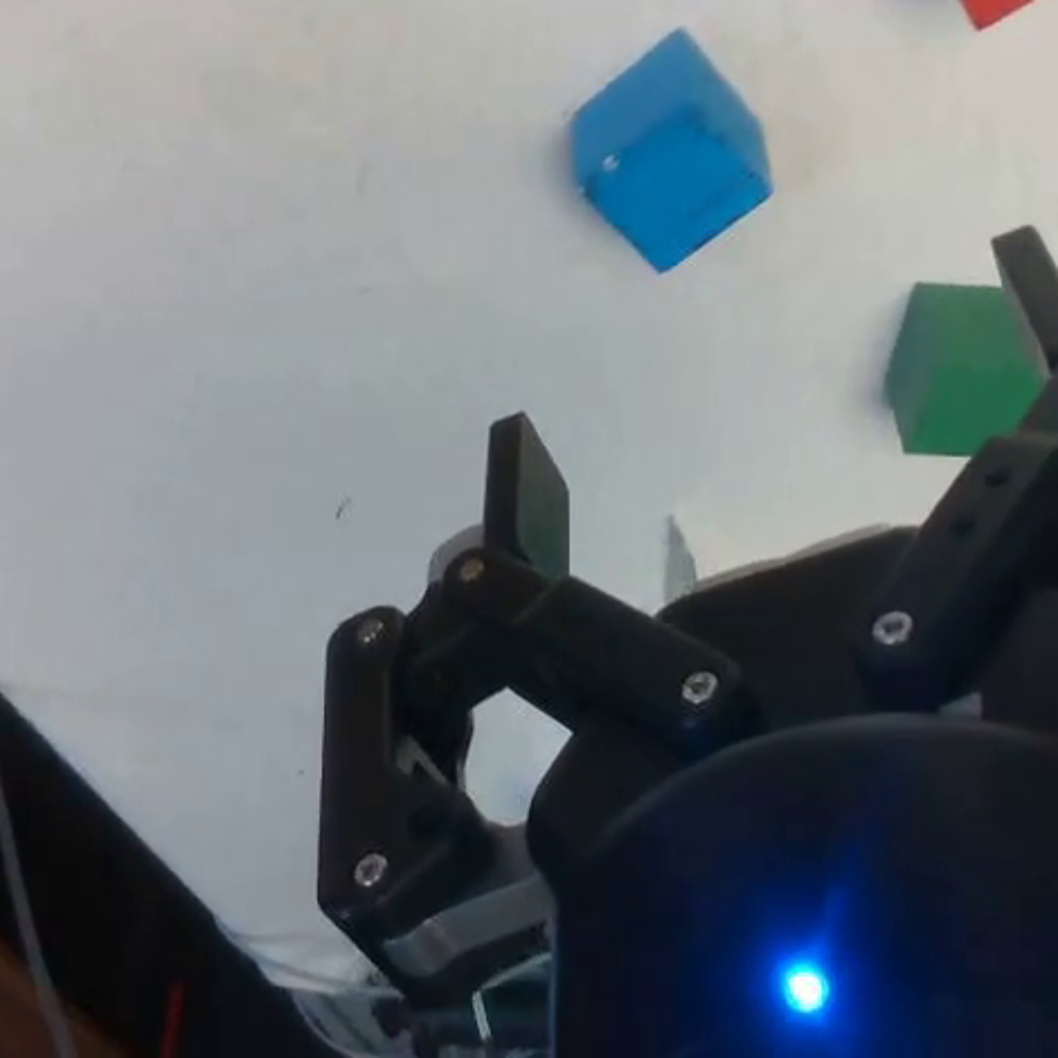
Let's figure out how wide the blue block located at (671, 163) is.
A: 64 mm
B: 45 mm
A
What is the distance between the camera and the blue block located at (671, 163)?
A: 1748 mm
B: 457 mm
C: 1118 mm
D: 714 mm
B
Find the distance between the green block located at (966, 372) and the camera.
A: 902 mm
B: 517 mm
B
